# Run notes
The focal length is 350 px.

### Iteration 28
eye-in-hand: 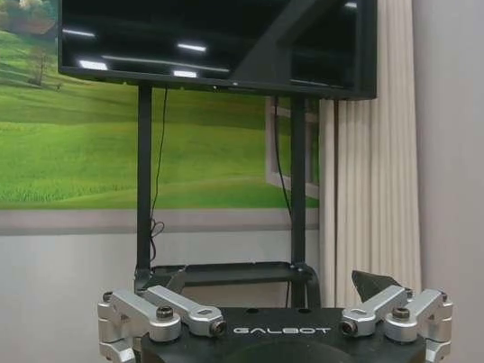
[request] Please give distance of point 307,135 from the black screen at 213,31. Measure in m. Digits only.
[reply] 0.51
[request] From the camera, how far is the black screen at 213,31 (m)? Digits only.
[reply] 1.04

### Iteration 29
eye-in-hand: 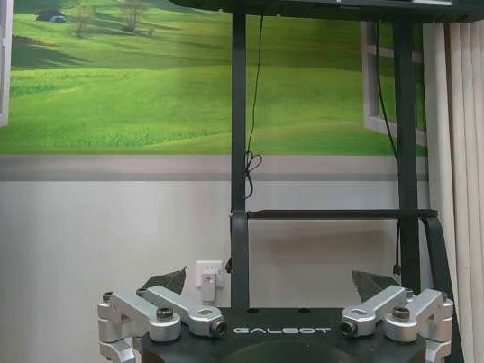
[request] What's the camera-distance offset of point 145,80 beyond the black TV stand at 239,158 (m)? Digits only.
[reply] 0.16

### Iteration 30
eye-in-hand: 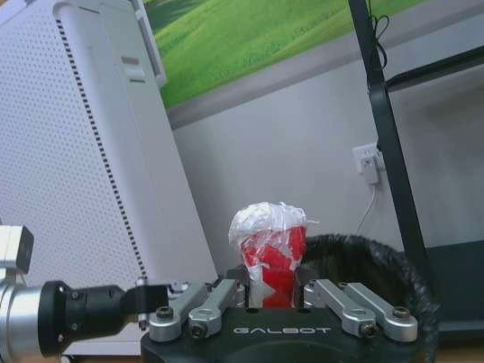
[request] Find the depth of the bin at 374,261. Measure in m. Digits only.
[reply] 0.31
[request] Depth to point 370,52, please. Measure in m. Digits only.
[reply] 0.91
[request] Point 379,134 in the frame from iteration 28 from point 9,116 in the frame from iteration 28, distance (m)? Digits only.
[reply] 1.24

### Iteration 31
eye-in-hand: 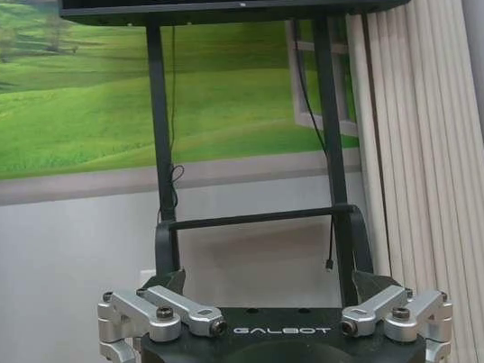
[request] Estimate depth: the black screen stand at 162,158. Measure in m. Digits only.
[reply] 1.03
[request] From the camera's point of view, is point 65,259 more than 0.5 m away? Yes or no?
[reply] Yes.
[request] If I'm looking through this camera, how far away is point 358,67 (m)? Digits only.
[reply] 1.08
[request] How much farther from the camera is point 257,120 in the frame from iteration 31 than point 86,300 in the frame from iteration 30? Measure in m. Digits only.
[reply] 0.85
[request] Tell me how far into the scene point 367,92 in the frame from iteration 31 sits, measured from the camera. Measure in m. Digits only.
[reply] 1.07
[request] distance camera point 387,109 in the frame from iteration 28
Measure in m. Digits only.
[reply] 1.25
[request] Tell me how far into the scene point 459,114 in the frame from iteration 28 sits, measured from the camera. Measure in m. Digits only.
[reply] 1.12
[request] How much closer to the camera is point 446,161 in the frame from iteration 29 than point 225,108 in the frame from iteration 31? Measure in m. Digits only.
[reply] 0.16
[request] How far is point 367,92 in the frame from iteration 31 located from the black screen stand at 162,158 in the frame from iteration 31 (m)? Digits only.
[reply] 0.64
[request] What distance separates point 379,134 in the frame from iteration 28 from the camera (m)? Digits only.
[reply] 1.24
